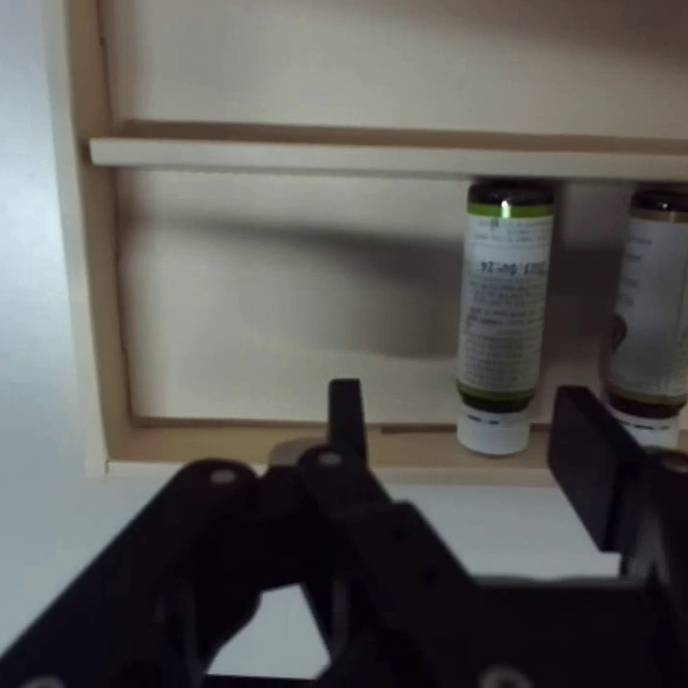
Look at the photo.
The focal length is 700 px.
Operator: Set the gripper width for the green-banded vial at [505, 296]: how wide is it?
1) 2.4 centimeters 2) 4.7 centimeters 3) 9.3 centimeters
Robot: 1
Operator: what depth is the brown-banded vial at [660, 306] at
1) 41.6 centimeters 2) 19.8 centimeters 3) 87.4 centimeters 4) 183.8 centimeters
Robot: 2
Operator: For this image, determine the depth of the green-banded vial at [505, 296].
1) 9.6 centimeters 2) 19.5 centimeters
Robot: 2
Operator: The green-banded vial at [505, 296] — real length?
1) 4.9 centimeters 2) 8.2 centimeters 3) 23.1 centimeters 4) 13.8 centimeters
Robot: 2
